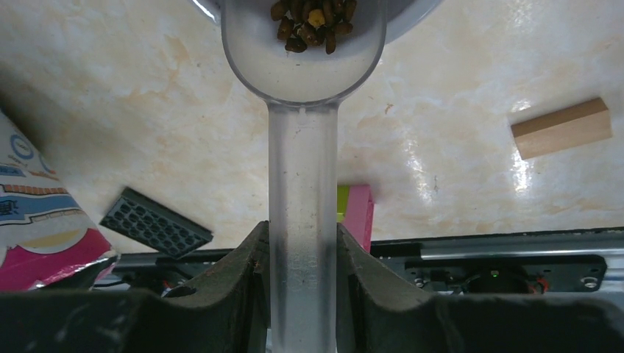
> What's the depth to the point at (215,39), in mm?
Close to 214 millimeters.
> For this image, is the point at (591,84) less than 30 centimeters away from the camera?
yep
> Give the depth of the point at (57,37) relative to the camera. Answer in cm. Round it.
It's about 24 centimeters away.
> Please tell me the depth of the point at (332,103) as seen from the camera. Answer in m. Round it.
It's roughly 0.11 meters from the lens.
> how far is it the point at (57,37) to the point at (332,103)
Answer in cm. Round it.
My estimate is 25 centimeters.
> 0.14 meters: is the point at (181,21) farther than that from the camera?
yep
